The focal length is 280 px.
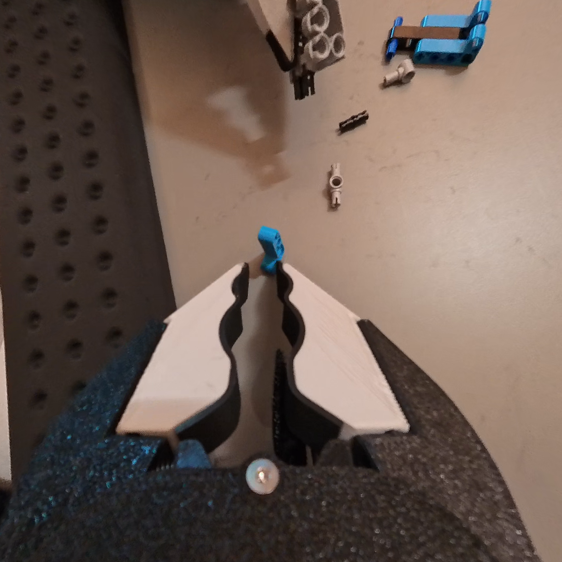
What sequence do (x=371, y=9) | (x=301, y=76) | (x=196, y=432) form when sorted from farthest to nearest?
(x=371, y=9)
(x=301, y=76)
(x=196, y=432)

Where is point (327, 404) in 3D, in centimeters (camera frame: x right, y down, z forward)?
(1.1, 3.0, 6.8)

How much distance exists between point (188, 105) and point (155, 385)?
0.614ft

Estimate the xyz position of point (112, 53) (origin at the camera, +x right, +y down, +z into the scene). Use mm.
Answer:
(-111, -149, 189)

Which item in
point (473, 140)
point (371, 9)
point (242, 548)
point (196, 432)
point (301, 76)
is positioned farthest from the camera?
point (371, 9)

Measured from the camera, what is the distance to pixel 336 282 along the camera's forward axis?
0.507ft

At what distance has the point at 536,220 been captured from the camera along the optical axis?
0.150 meters

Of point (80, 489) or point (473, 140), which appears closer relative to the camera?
point (80, 489)

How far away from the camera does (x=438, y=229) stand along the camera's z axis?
6.08 inches

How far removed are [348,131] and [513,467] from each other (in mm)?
186

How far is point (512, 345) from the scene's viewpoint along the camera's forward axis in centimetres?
13.9

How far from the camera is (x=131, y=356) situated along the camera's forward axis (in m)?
0.078

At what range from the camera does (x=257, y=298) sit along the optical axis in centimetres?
15.7

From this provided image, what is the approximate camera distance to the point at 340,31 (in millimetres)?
116

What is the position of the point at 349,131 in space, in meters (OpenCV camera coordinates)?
(0.039, -0.086, 0.172)

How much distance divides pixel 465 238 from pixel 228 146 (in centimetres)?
14.4

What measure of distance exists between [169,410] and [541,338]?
164 millimetres

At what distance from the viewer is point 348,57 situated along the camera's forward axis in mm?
182

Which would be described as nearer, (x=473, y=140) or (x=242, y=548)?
(x=242, y=548)

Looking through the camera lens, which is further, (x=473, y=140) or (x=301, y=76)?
(x=473, y=140)

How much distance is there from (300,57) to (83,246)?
14.4 centimetres

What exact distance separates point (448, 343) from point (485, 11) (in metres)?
0.172

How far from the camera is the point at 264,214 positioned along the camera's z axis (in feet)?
0.550
